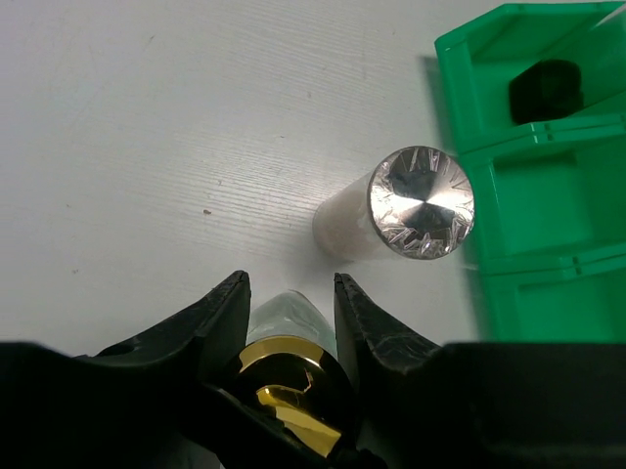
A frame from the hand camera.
From this vantage point, how far off is the spot at (493, 47)? Answer: approx. 39.5 centimeters
Determine whether the spot at (148, 98) is positioned farther from the camera than the spot at (605, 172). Yes or no? Answer: no
Depth comparison between the spot at (326, 128) and the spot at (60, 159): which is farther? Answer: the spot at (326, 128)
For this image, determine the depth of the spot at (185, 242). Answer: approx. 34.2 centimeters
So how far away from us is the spot at (443, 335) in this picture? Answer: approx. 38.8 centimeters
